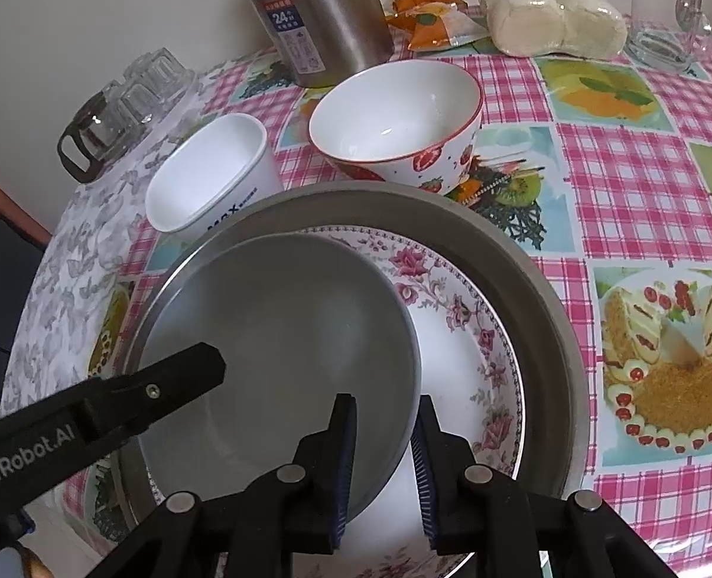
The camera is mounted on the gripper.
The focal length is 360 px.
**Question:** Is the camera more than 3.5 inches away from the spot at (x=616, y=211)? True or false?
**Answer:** True

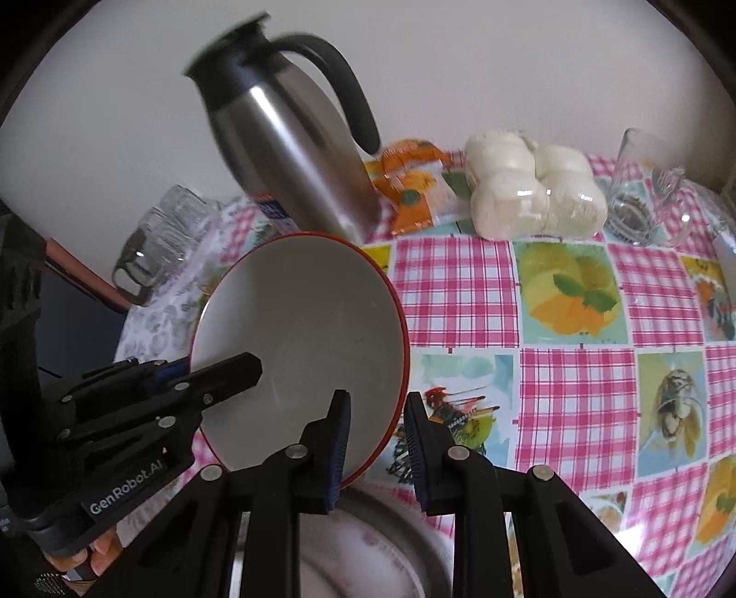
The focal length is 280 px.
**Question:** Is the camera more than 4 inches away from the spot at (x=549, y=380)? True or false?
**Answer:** True

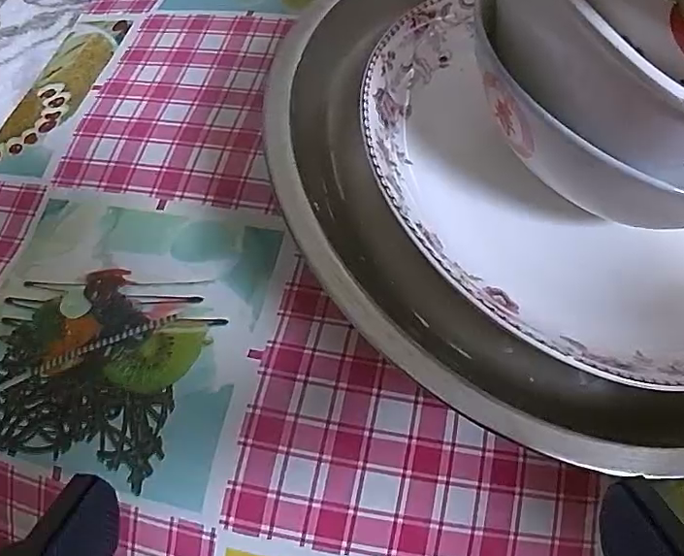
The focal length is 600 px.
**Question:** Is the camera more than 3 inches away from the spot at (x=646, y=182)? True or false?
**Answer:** True

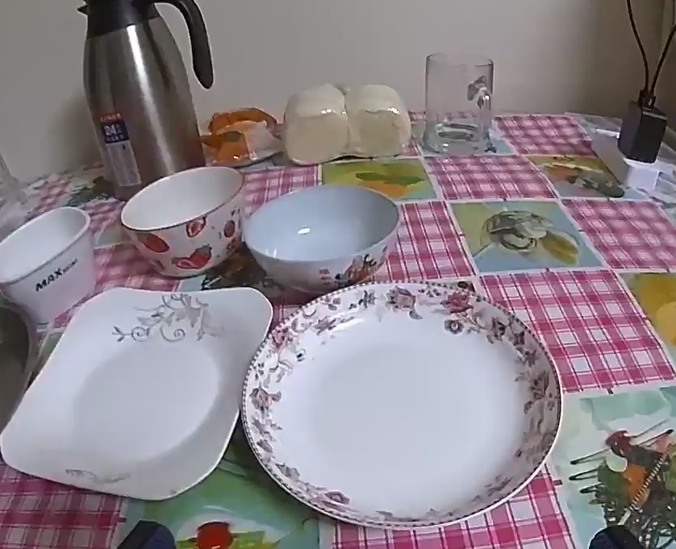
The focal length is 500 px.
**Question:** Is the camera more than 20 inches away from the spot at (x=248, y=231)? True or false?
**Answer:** False

